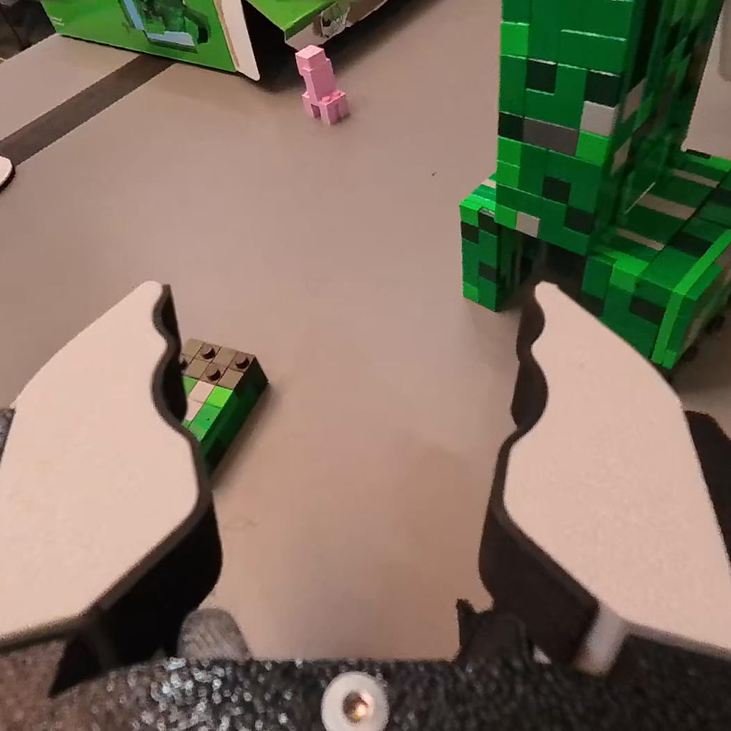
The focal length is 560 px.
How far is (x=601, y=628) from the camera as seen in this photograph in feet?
0.214

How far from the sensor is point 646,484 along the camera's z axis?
7.9cm

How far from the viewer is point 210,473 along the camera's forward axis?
201 millimetres

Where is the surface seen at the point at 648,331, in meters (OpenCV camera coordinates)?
(0.087, -0.012, 0.174)

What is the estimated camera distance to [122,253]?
286 millimetres

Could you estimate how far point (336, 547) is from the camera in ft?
0.588

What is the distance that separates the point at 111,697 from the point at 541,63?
150mm

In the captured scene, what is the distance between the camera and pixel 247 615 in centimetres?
17.2

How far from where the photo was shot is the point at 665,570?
69 millimetres

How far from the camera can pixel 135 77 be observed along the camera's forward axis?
419mm

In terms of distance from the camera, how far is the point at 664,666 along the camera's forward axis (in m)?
0.060

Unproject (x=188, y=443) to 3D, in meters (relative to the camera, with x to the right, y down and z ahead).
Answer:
(-0.026, 0.011, 0.082)

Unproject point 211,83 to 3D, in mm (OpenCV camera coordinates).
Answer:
(-115, -210, 392)
